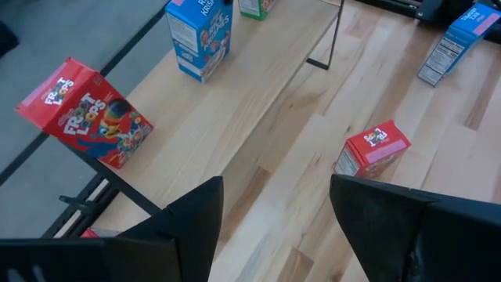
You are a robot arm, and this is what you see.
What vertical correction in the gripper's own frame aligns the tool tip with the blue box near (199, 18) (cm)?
Move the gripper 9.0 cm up.
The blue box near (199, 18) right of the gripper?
Nope
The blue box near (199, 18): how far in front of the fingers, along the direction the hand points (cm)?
Still 21.2 cm.
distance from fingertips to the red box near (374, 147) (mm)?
It's 268 mm.
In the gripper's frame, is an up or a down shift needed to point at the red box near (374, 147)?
Shift down.
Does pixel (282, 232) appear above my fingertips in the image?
Nope.
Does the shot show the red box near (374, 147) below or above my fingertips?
The red box near (374, 147) appears above the fingertips in the shot.
